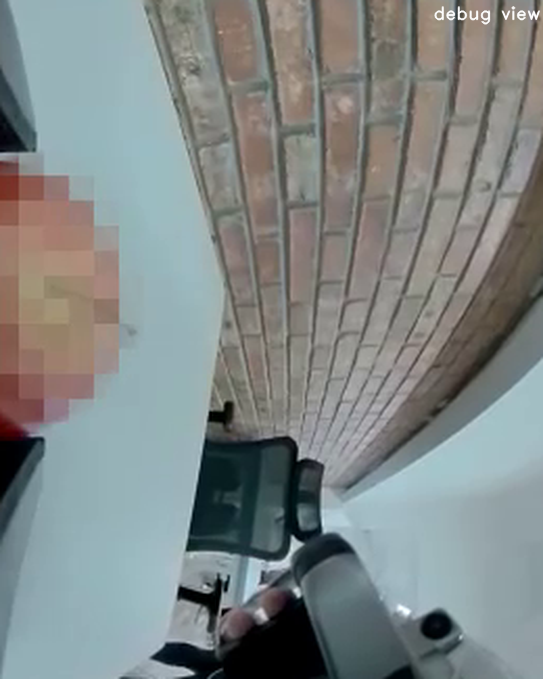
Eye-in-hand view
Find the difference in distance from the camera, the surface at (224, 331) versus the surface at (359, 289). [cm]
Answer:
12.4
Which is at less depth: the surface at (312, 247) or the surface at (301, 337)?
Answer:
surface at (312, 247)
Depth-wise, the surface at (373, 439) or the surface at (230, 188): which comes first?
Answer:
surface at (230, 188)
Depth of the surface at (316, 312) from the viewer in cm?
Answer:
70.2
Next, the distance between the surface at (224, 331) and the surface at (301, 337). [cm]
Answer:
18.8
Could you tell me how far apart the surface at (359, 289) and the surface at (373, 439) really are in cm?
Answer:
108.6
